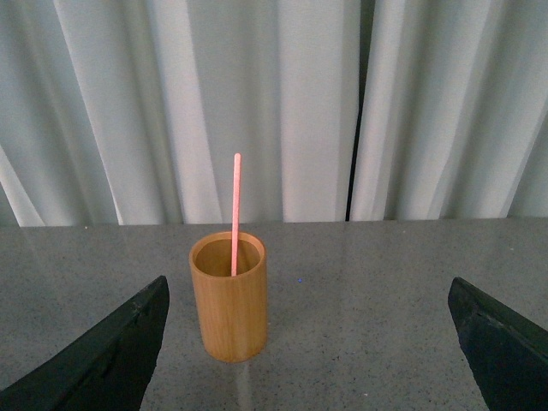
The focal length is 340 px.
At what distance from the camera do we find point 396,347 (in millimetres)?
411

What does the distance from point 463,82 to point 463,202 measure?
274mm

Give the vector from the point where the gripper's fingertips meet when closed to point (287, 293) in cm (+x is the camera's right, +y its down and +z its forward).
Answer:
(1.0, 9.8, 39.4)

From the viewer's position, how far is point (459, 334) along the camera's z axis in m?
0.095

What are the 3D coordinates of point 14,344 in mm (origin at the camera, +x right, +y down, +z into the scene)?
(-325, 169, 423)

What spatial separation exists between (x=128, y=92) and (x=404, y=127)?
47.1 cm

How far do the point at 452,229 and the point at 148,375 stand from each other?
2.156 feet

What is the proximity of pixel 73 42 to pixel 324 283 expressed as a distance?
1.645ft

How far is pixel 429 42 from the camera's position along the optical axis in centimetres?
53.4

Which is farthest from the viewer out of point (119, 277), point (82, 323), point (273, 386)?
point (119, 277)

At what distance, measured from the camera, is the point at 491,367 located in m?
0.082

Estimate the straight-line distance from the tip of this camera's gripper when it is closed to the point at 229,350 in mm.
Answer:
317

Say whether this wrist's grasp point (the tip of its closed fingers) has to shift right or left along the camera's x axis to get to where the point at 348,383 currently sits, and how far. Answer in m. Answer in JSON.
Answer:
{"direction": "right", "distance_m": 0.074}

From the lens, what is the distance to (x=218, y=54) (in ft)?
1.635

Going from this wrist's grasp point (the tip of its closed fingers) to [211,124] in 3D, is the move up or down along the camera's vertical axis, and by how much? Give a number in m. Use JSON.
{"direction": "up", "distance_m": 0.160}

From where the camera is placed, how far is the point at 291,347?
0.413m

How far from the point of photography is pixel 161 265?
554mm

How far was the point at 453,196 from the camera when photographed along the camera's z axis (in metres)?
0.693

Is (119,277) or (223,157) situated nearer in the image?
(119,277)

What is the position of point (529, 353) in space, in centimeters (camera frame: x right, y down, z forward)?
(5.4, 3.0, 7.1)

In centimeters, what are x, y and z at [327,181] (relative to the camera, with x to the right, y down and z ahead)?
(9.5, -5.1, 61.8)

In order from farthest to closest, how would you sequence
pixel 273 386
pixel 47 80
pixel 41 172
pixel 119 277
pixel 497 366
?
pixel 41 172 → pixel 47 80 → pixel 119 277 → pixel 273 386 → pixel 497 366

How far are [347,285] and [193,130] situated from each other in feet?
1.132

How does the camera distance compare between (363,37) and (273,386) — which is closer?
(273,386)

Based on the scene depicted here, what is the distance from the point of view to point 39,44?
0.533 m

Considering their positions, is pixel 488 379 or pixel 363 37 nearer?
pixel 488 379

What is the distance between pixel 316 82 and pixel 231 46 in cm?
13.7
